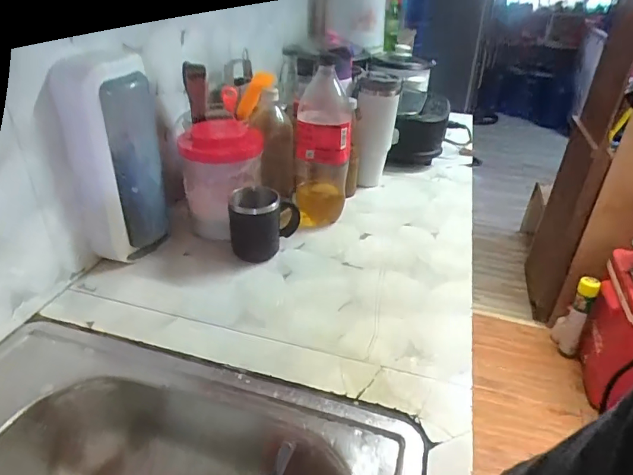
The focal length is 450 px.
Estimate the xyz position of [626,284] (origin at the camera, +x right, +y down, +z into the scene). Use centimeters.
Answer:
(94.7, 14.2, 137.2)

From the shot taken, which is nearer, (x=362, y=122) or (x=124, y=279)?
(x=124, y=279)

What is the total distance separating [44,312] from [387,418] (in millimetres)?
497

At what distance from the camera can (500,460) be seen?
133.7 centimetres

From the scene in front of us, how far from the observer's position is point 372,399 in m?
0.54

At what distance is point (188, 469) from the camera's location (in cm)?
54.6

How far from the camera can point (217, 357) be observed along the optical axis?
0.58m

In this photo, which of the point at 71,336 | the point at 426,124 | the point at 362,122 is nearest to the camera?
the point at 71,336

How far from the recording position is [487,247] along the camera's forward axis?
2339mm

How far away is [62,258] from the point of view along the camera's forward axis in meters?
0.67

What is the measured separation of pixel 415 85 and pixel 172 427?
1104mm

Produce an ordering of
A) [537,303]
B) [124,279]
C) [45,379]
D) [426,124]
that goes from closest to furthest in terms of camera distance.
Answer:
[45,379]
[124,279]
[426,124]
[537,303]

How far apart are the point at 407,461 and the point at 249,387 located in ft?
0.66

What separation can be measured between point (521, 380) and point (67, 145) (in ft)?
5.20

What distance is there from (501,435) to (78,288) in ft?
4.29

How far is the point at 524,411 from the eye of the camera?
58.28 inches

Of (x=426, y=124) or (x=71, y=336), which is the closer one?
(x=71, y=336)

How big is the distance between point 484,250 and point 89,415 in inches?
82.34

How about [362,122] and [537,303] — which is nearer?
[362,122]

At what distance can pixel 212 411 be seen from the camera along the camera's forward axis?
1.775ft

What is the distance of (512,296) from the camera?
2007 mm

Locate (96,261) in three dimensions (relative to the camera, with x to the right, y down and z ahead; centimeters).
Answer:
(-35.4, 3.9, 72.2)

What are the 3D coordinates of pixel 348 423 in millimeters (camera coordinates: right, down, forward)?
(36, 213, 513)
